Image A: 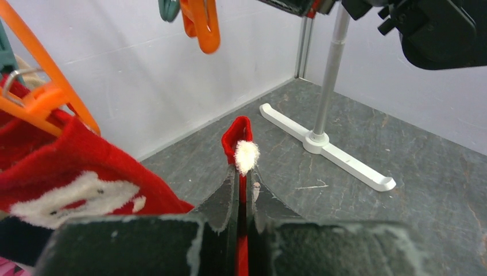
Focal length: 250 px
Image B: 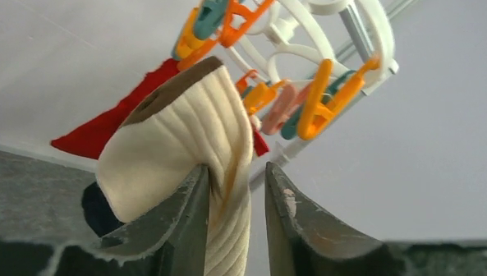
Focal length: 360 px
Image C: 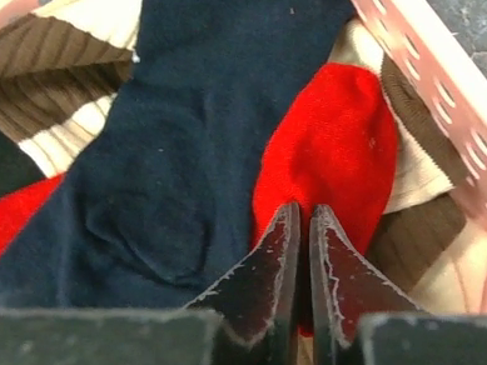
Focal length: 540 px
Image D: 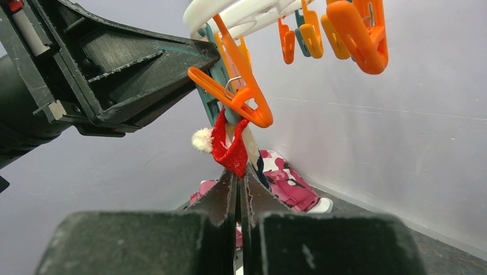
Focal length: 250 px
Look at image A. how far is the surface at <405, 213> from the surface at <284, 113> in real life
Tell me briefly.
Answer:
14.8 inches
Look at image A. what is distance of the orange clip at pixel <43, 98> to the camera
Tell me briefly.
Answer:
About 4.1 inches.
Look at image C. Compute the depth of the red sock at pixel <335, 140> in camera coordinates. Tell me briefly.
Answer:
Roughly 5.8 inches from the viewpoint.
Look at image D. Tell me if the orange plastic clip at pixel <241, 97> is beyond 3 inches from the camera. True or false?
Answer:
true
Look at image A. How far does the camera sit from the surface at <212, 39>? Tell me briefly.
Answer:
I'd say 5.7 inches.
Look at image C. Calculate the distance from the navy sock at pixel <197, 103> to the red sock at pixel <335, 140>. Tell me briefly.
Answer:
2.7 inches or so.
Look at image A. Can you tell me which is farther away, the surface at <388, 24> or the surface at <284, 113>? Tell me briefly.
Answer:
The surface at <284, 113> is deeper.
